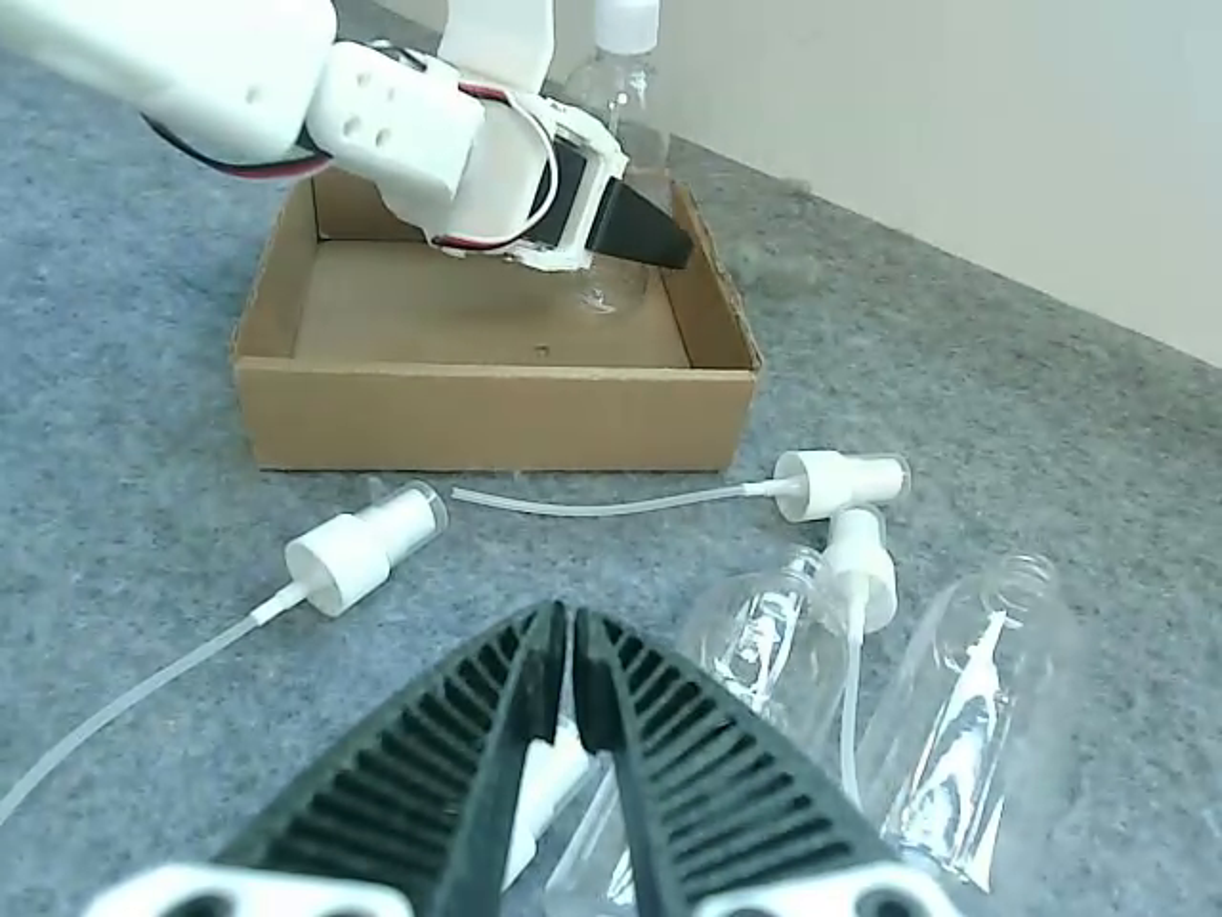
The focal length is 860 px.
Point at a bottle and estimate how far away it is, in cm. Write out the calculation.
Pixel: (961, 755)
Endpoints: (867, 724), (1063, 738)
Span in pixels = √((1063 − 867)² + (738 − 724)²) = 196 px
True span ≈ 5.5 cm
Depth = focal length × true span / span in pixels = 860 × 5.5 / 196 = 24.1 cm
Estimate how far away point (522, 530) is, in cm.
26.2
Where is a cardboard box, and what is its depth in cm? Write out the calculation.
Pixel: (434, 386)
Endpoints: (241, 320), (745, 320)
Span in pixels = 745 − 241 = 504 px
True span ≈ 15.6 cm
Depth = focal length × true span / span in pixels = 860 × 15.6 / 504 = 26.6 cm
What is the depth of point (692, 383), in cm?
25.8
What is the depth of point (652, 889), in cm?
8.1
